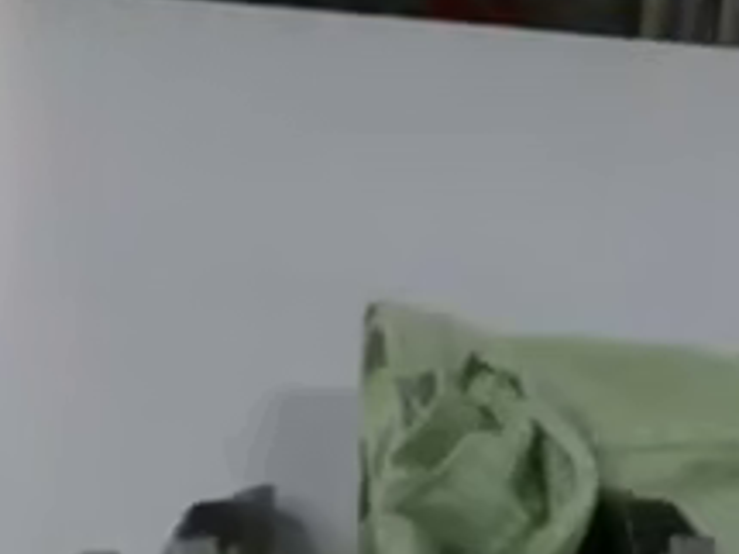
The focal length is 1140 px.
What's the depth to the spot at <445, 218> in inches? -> About 15.4 in.
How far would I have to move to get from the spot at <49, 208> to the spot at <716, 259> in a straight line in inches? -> Looks like 8.8 in.
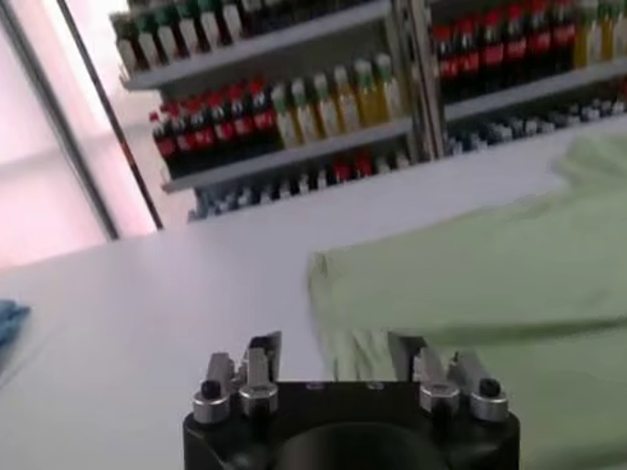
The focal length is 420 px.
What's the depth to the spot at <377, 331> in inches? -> About 14.6 in.
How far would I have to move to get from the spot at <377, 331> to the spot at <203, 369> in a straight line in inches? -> Looks like 6.7 in.
